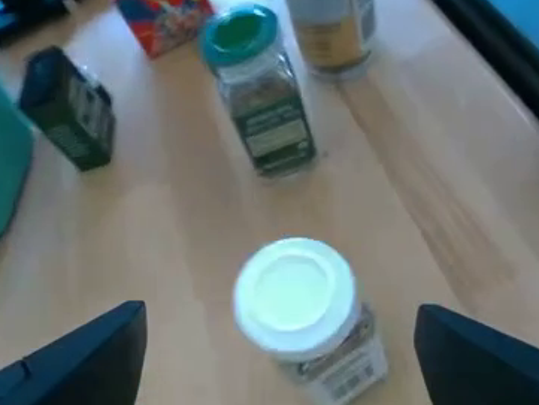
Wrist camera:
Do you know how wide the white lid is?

Edge to edge, the white lid spans 46 mm.

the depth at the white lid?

Along the camera's viewing axis, the white lid is 176 mm out.

